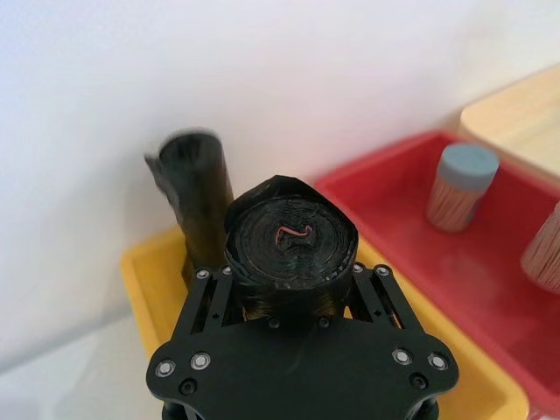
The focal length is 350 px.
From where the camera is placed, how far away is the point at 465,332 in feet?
0.69

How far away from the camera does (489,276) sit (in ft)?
1.08

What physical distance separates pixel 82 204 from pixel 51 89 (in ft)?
0.28

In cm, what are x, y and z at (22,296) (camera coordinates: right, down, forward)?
(-20.7, 6.9, 27.5)

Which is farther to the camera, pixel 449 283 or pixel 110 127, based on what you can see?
pixel 449 283

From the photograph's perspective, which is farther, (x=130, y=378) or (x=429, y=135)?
(x=429, y=135)

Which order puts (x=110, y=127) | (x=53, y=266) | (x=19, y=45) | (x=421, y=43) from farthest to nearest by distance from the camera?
(x=421, y=43) > (x=53, y=266) > (x=110, y=127) > (x=19, y=45)

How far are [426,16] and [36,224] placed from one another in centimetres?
37.1

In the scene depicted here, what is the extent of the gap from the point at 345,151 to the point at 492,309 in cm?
20.0

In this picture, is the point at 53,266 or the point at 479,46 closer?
the point at 53,266

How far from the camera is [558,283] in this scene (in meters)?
0.26

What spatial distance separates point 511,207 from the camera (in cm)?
34.2

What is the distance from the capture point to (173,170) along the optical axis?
8.47 inches

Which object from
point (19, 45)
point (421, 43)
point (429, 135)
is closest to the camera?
point (19, 45)

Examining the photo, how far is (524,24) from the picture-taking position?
393mm

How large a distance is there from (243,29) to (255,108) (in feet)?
0.19

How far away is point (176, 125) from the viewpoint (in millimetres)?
253

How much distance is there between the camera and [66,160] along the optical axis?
231 mm

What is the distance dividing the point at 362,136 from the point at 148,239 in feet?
0.77

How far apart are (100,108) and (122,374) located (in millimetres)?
210

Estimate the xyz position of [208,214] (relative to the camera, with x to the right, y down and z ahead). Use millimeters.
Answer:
(-48, 3, 237)

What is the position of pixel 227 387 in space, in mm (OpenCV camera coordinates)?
(-15, 51, 98)

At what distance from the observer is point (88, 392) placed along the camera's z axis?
0.27 meters
